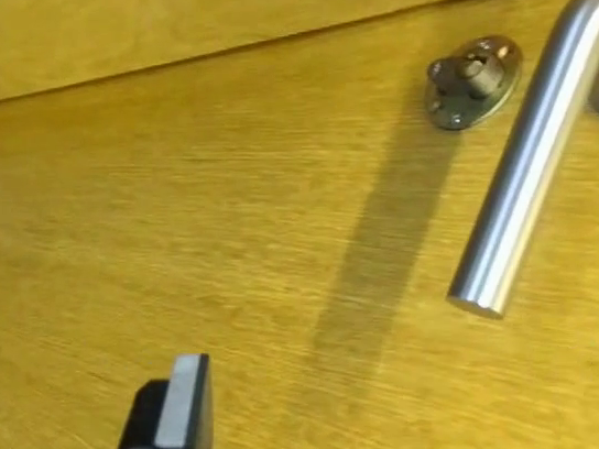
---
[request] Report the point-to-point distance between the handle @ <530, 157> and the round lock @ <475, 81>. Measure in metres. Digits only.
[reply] 0.107
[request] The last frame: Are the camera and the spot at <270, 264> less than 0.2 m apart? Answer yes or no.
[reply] No.
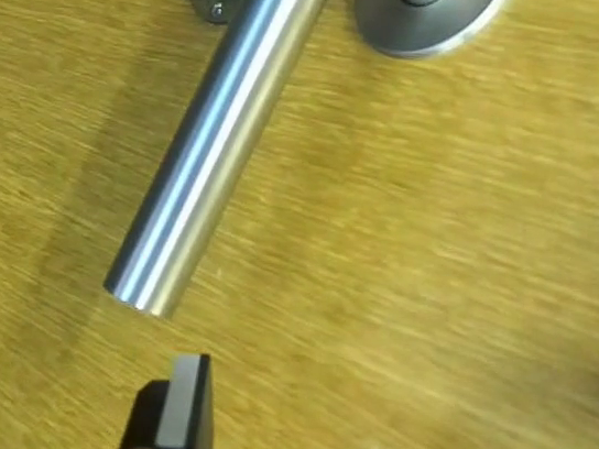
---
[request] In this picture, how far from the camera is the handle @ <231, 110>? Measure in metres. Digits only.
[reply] 0.181
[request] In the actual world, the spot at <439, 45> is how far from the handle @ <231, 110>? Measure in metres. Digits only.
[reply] 0.072
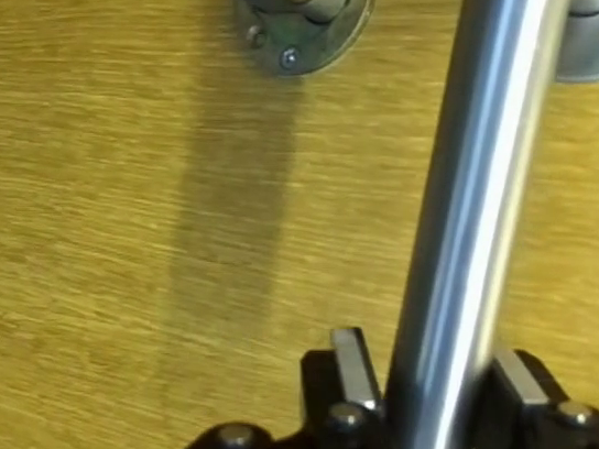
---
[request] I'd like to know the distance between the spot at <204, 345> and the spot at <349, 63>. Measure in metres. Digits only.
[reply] 0.100
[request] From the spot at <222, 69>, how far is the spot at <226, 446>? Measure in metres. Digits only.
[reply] 0.158
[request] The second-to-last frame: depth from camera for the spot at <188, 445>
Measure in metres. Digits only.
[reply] 0.118
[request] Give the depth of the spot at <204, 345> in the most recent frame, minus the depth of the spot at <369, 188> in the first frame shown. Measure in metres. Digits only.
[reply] -0.129
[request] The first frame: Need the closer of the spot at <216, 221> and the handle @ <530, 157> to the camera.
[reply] handle @ <530, 157>
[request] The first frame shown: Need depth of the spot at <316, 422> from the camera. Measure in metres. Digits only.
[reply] 0.330
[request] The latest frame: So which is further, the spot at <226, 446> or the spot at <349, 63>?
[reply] spot at <349, 63>
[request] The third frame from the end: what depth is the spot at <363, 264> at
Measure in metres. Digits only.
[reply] 0.354
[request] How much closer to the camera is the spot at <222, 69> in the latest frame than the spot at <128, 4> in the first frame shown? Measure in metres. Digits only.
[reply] 0.274
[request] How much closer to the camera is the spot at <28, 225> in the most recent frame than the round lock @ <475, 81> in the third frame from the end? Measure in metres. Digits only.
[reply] 0.045
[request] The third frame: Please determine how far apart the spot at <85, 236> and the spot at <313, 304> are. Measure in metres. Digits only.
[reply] 0.102
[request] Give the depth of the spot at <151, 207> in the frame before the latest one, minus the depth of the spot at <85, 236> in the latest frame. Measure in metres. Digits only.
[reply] -0.098
